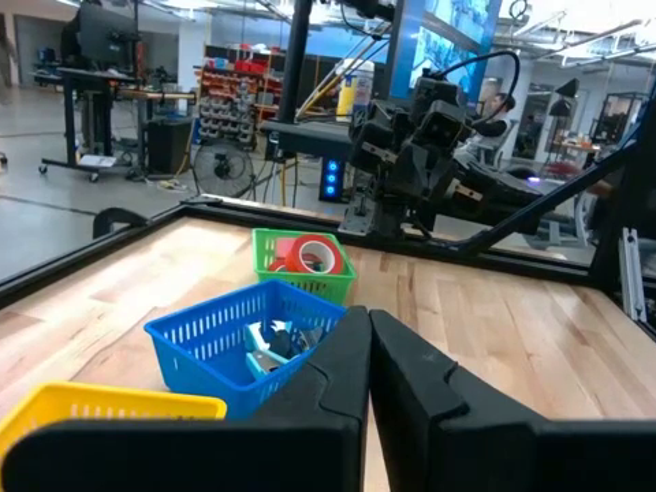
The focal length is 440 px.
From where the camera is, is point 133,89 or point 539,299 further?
point 133,89

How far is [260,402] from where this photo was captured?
0.999ft

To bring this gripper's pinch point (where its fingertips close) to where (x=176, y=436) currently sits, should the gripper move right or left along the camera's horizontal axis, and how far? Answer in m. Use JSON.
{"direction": "left", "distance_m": 0.022}

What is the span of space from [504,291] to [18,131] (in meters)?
4.60

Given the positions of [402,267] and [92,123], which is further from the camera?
[92,123]

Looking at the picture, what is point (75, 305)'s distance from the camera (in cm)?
43.7

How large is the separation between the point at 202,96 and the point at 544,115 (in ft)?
8.83

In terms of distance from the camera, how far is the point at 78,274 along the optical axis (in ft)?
1.60

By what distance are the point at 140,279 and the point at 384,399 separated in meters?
0.47

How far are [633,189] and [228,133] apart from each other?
10.738 feet

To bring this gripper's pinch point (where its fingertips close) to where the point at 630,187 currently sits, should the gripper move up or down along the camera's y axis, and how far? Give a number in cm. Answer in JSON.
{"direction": "up", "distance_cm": 11.0}

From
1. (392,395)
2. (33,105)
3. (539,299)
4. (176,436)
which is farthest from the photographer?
(33,105)

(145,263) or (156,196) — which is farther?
(156,196)

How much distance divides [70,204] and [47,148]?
1350 mm

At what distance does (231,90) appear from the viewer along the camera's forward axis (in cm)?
348.9

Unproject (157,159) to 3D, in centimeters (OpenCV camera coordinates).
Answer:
(-134.6, -68.5, 349.5)

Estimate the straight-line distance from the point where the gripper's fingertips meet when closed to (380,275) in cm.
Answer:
55.6

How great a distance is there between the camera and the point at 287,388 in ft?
0.22

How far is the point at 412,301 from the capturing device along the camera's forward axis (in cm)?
59.4

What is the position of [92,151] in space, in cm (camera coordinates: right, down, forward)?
(-185.1, -74.5, 345.8)

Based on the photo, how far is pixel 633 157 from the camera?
663 mm

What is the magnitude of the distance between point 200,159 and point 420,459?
3711mm

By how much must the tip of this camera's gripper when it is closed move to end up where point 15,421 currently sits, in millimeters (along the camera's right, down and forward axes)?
(-173, 71, 118)

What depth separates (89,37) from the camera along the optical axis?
3.17 m

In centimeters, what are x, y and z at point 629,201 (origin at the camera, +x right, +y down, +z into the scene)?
(46.8, -6.9, 68.3)

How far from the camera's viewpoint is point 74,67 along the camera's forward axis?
10.563 feet

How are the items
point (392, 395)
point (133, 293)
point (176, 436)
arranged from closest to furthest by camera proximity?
point (176, 436) → point (392, 395) → point (133, 293)
